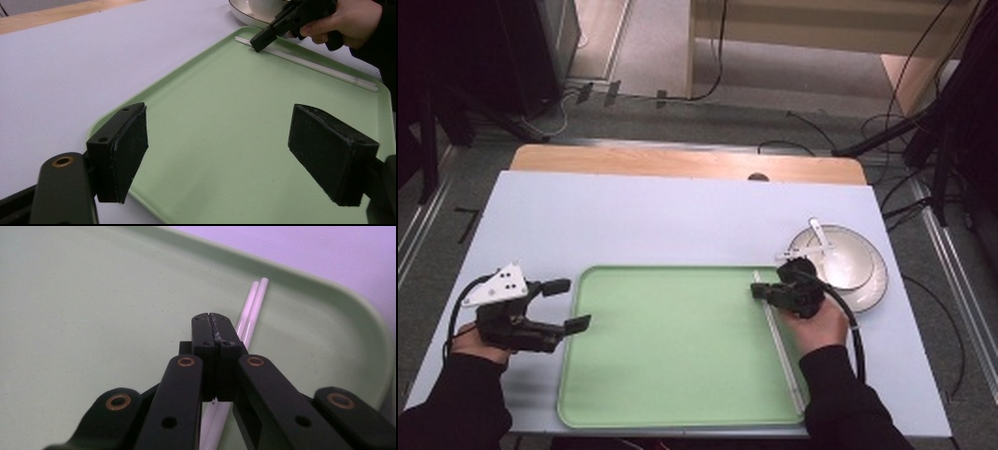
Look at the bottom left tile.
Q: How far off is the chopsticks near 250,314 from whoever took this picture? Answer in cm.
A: About 10.8 centimetres
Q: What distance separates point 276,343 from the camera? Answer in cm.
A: About 9.9 centimetres
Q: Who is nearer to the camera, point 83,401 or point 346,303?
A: Point 346,303
